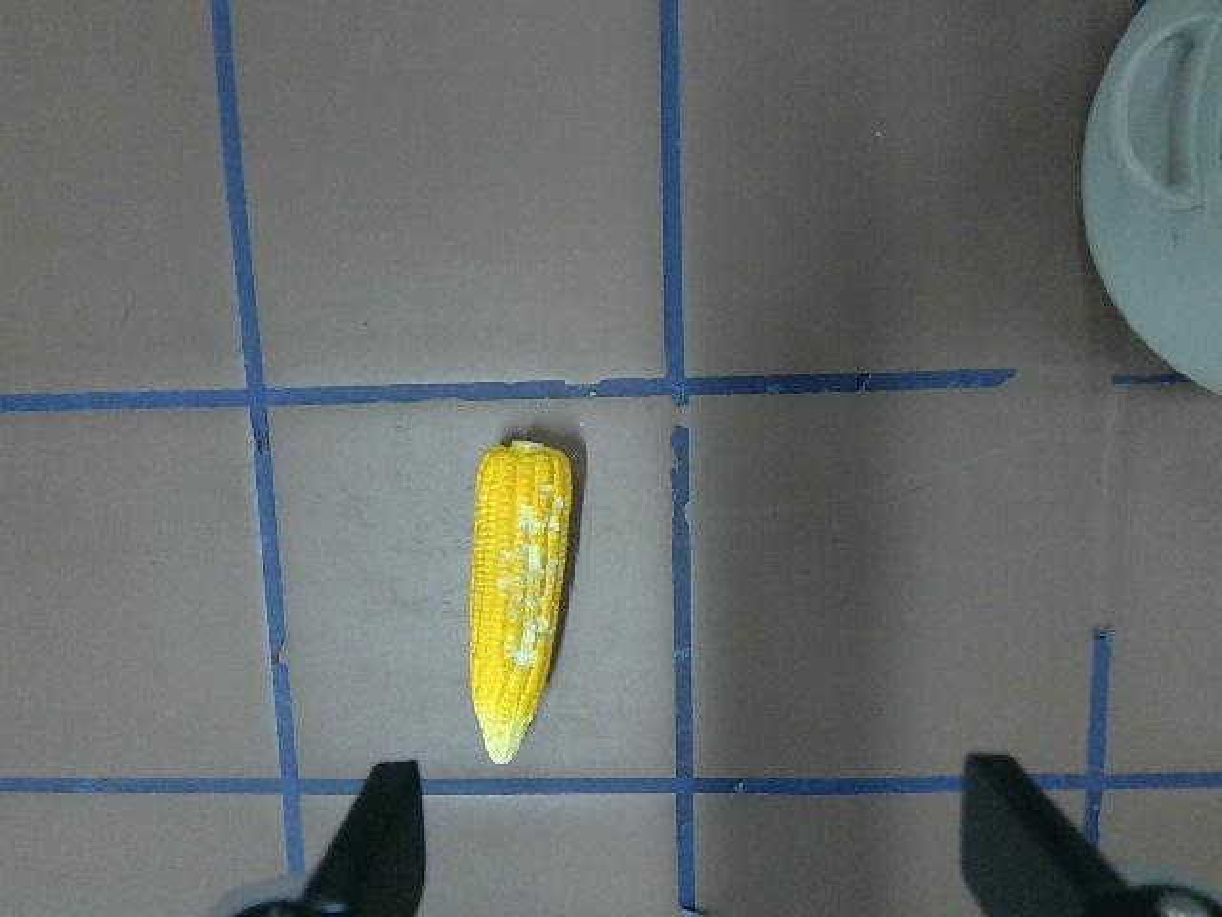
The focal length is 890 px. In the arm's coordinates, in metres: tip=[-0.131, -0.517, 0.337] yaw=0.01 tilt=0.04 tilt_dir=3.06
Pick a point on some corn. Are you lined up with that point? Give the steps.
Corn: pixel (524, 488)
Where the gripper would land: (665, 497)
Error right in the image ≈ -0.073 m
Error up in the image ≈ 0.013 m
Image right, in the arm's axes = (cos(yaw), sin(yaw)) = (cos(0.01), sin(0.01)) = (1.000, 0.010)
Image up, in the arm's axes = (-sin(yaw), cos(yaw)) = (-0.010, 1.000)
Move = error right × image right + error up × image up = -0.073 × (1.000, 0.010) + 0.013 × (-0.010, 1.000) = (-0.073, 0.012) m
New position = tip + move = (-0.131, -0.517) + (-0.073, 0.012) = (-0.204, -0.505) m
Length of the move = √((-0.073)² + 0.012²) = 0.074 m
Lined up (within 0.02 m)? 0.074 ≥ 0.02, so no
